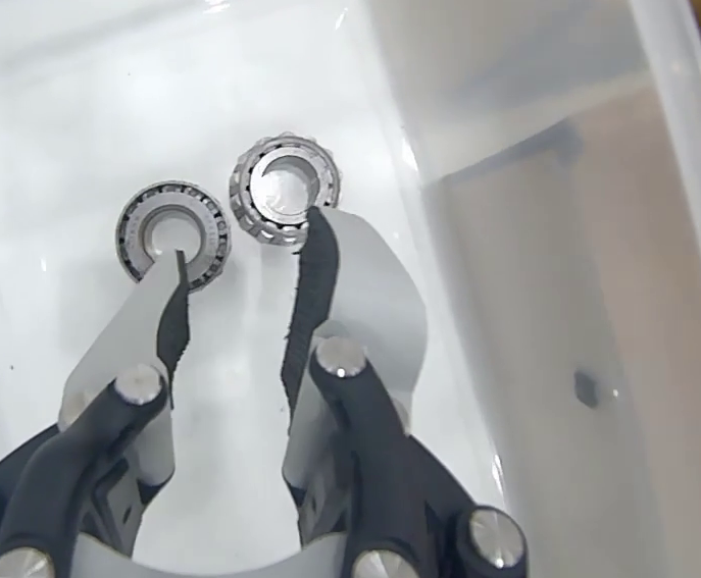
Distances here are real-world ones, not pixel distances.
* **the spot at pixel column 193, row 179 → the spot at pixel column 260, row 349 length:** 0.066 metres
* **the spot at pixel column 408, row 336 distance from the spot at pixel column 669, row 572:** 0.093 metres
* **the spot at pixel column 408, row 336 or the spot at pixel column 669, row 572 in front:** the spot at pixel column 408, row 336
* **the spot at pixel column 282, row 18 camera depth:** 0.169 metres
